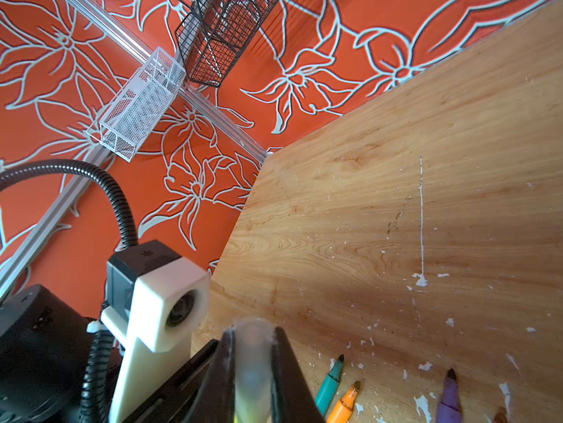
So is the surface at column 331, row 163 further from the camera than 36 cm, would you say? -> yes
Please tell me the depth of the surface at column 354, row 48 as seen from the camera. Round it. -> 49 cm
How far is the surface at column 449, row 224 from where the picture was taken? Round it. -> 29 cm
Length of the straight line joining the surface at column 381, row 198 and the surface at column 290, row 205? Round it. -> 23 cm
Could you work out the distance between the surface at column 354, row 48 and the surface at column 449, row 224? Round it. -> 38 cm
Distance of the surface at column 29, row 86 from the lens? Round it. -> 51 cm
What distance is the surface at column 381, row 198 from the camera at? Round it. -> 38 cm
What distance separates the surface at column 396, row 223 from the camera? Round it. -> 34 cm
